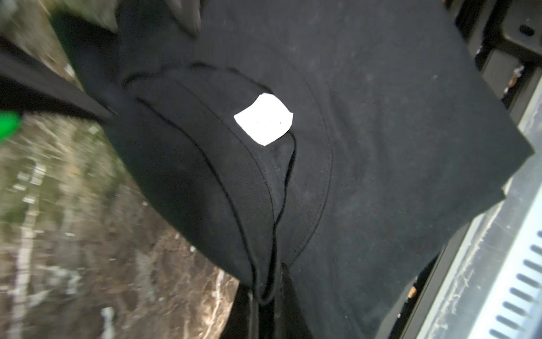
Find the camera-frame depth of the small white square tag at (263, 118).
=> 5.4 inches
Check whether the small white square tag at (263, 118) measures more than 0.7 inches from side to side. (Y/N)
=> Y
